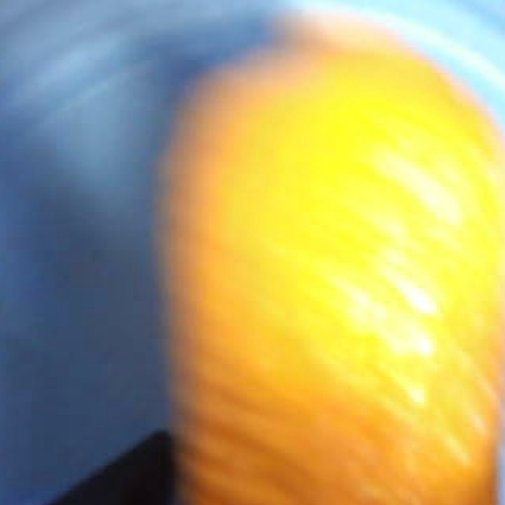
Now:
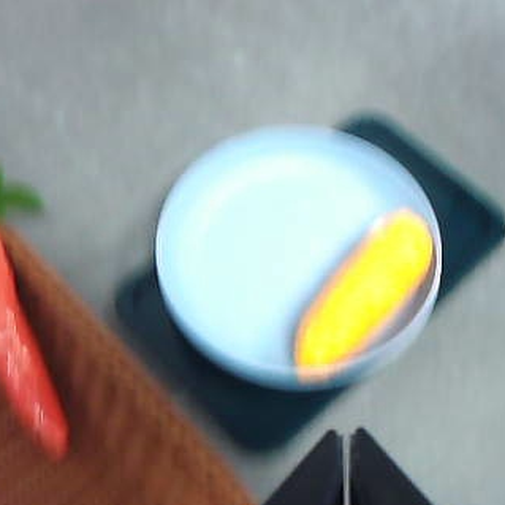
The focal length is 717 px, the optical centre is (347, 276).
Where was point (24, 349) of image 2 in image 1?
out of view
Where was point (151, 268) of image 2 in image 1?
out of view
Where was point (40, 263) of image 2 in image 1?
out of view
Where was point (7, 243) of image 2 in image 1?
out of view
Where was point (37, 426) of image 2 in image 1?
out of view
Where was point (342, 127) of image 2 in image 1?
out of view
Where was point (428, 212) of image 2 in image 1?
out of view
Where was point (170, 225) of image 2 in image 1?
out of view
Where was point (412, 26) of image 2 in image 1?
out of view
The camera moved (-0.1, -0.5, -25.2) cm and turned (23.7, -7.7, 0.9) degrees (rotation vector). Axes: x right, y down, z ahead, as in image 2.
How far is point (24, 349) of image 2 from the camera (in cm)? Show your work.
Match in image 1: out of view, so can't triangulate
Depth by eye ≈ 43.1 cm
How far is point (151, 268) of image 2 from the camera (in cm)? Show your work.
Match in image 1: out of view, so can't triangulate
Depth by eye ≈ 52.1 cm
